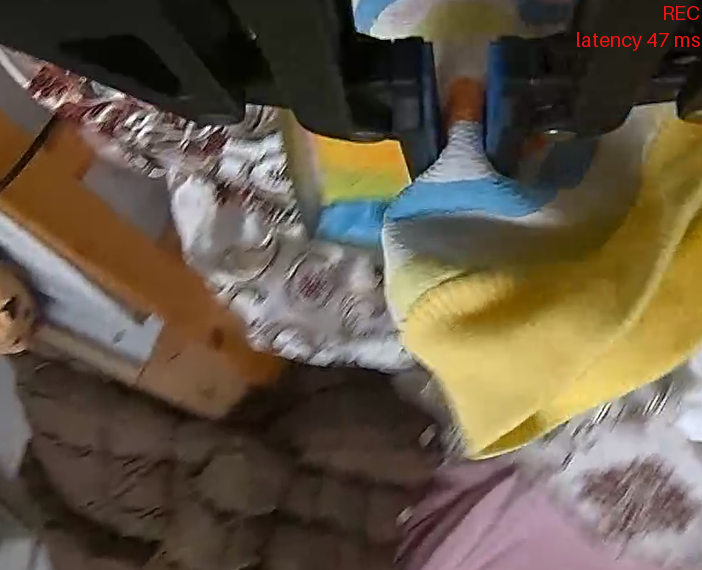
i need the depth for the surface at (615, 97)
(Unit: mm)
83
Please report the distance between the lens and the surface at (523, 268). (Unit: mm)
115
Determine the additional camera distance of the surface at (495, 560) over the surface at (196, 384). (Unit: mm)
323
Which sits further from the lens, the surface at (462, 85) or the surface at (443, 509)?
surface at (443, 509)
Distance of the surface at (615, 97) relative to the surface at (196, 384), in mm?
810
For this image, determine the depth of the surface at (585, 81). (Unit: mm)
79
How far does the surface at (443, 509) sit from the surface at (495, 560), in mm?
140
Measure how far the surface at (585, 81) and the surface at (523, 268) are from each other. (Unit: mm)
42
